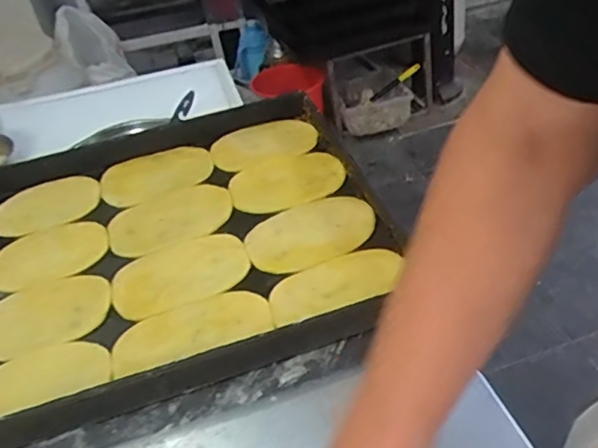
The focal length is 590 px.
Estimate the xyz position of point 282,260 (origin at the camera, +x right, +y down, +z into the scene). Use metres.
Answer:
(-0.017, 0.038, 0.620)

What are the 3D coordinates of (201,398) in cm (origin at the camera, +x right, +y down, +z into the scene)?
(-8.2, 14.8, 50.2)

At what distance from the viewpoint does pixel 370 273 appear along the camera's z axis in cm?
57.6

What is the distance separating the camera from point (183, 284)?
1.980 ft

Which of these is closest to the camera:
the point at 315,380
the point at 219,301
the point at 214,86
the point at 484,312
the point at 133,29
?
the point at 484,312

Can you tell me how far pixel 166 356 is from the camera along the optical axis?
532 mm

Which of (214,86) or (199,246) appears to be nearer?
(199,246)

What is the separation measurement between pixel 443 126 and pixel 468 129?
2101 millimetres

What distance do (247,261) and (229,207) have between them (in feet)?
0.315

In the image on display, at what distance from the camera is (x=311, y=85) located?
2.236m

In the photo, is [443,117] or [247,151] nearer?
[247,151]

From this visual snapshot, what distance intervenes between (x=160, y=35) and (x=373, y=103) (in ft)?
2.848

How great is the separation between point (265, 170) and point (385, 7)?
1.454 m

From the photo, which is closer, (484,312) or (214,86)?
(484,312)

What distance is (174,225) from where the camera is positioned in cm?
68.4

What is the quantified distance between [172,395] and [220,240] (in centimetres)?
20.2

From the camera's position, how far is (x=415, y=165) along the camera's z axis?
2.261 meters

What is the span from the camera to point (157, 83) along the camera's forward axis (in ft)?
4.047

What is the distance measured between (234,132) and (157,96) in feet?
1.702

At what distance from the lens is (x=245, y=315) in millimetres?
561

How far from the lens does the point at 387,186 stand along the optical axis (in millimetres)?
2206

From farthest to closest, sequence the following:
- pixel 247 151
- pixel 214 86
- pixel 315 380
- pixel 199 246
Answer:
pixel 214 86 > pixel 247 151 > pixel 199 246 > pixel 315 380

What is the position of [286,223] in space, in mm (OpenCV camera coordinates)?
(-13, 0, 663)
